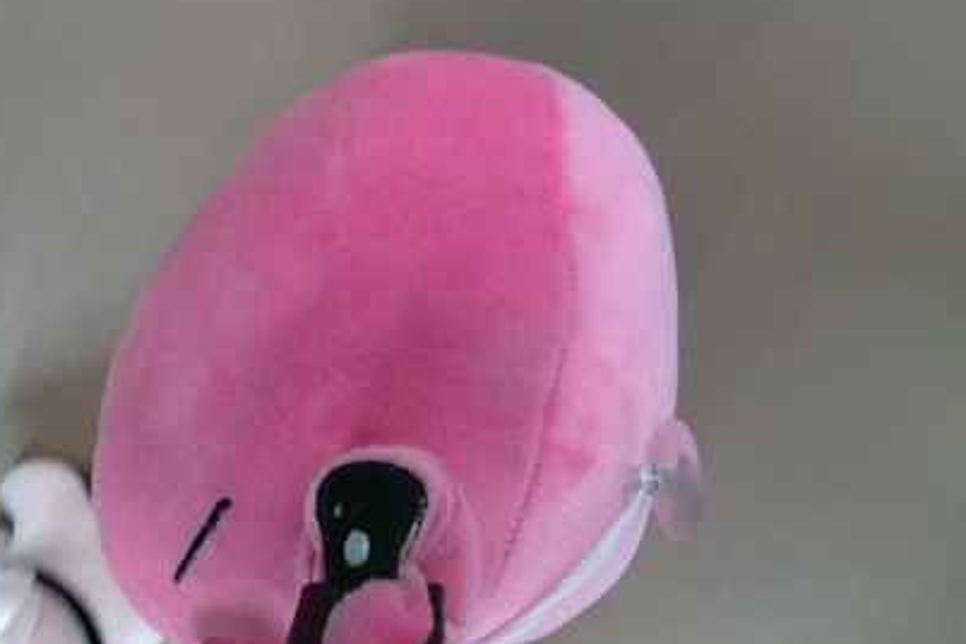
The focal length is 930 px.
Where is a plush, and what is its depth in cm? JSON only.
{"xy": [392, 380], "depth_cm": 18.3}
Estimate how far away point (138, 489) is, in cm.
18.7
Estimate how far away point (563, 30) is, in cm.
42.4
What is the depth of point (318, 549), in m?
0.151
